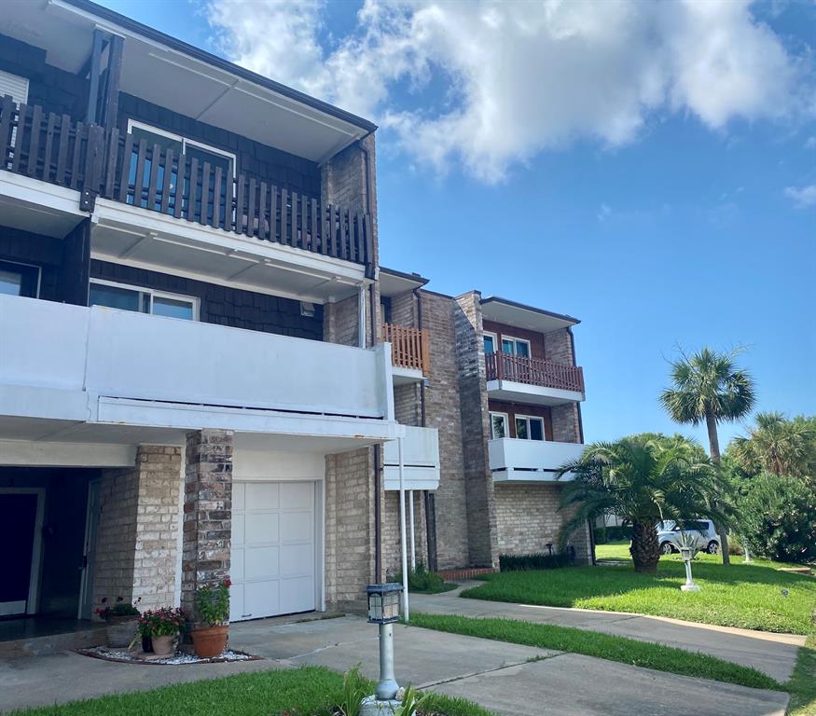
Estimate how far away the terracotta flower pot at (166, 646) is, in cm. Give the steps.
Endpoints: (151, 642), (177, 642)
Actual span ≈ 32.1 cm
Span in pixels = 177 - 151 = 26 px
Focal length ≈ 660 px
Distance = focal length · actual span / span in pixels = 660 · 32.1 / 26 = 814.8 cm
